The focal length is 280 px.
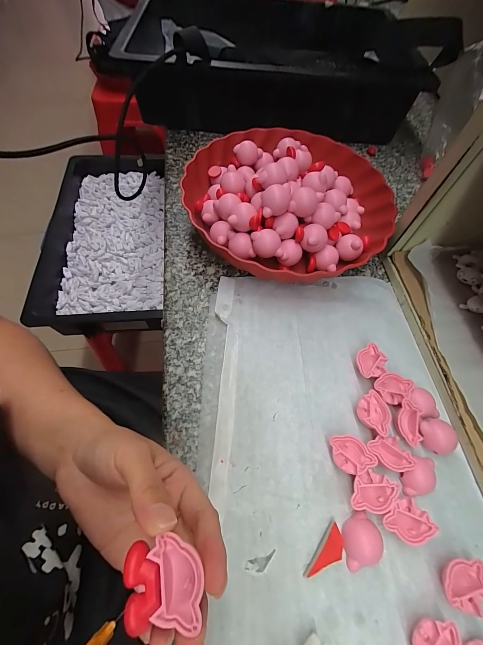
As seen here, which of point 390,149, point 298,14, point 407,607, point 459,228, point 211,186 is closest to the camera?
point 407,607

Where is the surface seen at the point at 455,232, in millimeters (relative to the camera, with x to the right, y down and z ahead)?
(224, -94, 290)

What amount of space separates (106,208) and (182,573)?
27.74 inches

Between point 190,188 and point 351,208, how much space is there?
19.2cm

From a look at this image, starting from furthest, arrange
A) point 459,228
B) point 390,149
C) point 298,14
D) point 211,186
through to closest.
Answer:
1. point 298,14
2. point 390,149
3. point 211,186
4. point 459,228

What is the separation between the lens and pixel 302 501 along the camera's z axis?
21.3 centimetres

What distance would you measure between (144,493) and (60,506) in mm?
142

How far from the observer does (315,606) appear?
0.187m

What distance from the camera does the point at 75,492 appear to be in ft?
0.575

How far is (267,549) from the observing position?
0.648 feet

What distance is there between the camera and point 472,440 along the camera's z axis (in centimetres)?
23.2

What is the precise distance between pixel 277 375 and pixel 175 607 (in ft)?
0.554

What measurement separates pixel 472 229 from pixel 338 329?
17.0cm

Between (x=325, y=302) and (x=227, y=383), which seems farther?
(x=325, y=302)

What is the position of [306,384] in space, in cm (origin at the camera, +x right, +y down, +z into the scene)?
(6.1, 5.7, 25.9)

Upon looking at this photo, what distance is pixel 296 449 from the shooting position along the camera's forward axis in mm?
231

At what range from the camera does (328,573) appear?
19.5 cm

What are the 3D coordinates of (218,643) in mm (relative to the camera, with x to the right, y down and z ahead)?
(-15, 204, 176)

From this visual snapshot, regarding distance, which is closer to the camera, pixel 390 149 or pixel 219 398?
pixel 219 398

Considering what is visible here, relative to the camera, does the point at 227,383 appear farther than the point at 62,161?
No

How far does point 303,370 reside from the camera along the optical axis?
0.869ft

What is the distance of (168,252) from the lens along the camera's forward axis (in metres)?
0.328

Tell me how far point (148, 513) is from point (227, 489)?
96mm
